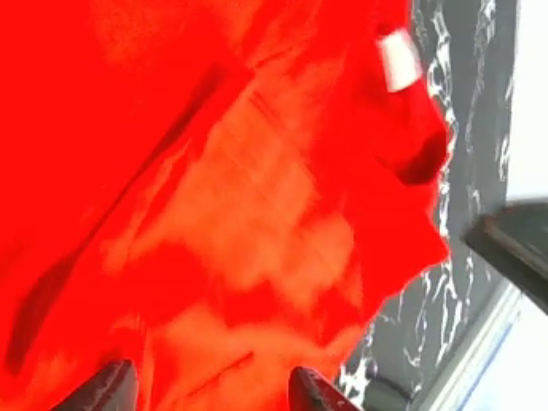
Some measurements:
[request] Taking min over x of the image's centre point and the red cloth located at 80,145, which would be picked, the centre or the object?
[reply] the object
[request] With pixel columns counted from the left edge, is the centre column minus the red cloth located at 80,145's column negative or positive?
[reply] positive
